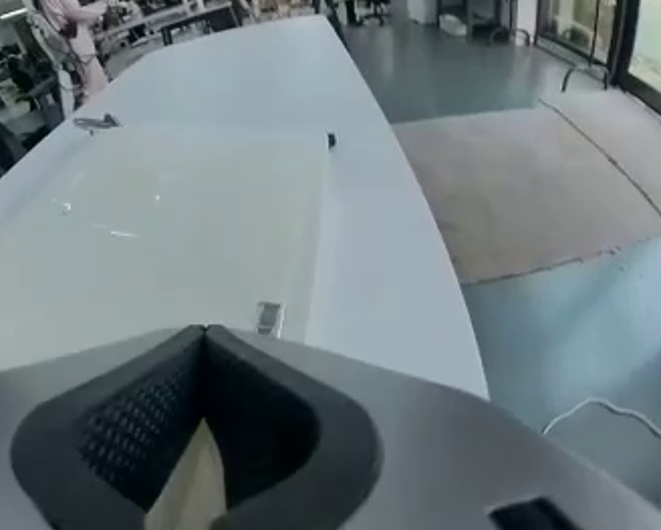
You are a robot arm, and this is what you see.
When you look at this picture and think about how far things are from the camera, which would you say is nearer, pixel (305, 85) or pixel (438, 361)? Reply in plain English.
Pixel (438, 361) is closer to the camera.

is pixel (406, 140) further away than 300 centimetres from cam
No.

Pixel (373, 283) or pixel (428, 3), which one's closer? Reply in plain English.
Pixel (373, 283), it seems.

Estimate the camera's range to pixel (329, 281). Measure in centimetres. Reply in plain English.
About 20.8 centimetres from the camera.

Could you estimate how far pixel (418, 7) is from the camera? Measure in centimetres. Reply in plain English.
It's roughly 308.4 centimetres from the lens.

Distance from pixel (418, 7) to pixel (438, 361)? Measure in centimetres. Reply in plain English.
Straight line: 438.3 centimetres.

